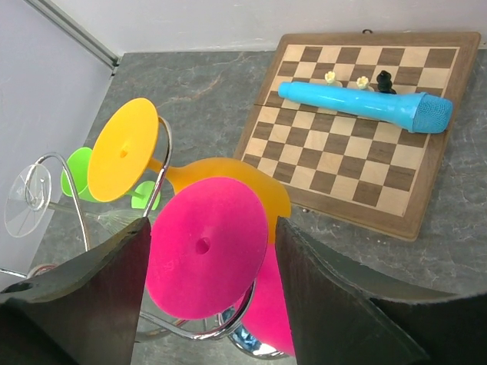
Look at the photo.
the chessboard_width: 29.0 cm
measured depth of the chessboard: 45.4 cm
